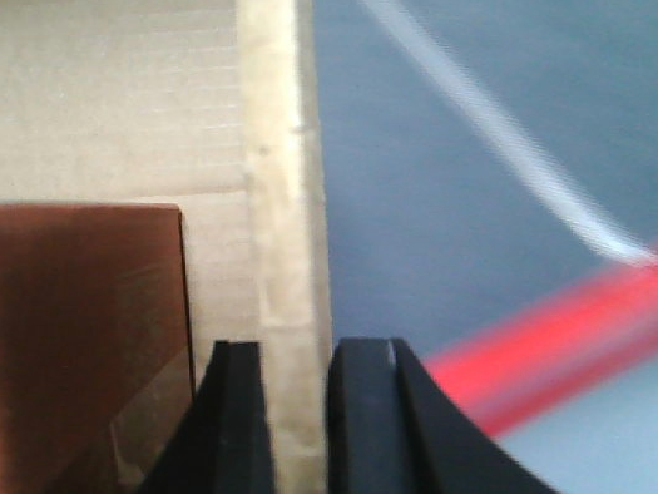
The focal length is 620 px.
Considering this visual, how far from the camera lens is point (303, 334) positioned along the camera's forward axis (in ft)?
0.274

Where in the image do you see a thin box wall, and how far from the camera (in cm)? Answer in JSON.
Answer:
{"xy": [277, 123], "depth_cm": 8.2}

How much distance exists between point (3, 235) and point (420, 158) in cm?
46.9

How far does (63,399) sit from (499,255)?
443 millimetres

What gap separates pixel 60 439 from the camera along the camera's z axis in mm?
140

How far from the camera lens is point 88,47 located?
0.882 ft

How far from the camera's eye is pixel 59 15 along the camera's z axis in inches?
10.48

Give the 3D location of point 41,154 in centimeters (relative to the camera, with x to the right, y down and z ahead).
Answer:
(-12.8, -4.1, 27.1)

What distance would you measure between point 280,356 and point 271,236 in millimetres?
16

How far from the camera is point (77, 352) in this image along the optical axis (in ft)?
0.477

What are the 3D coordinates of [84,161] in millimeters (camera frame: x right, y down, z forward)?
(-109, -38, 271)

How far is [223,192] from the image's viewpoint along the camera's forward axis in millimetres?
274

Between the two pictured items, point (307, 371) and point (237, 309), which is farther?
point (237, 309)

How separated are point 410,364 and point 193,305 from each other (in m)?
0.181

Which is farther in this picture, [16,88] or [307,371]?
[16,88]

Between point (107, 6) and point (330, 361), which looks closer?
point (330, 361)

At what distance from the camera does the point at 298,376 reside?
84 millimetres

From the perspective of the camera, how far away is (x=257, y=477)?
7.8cm
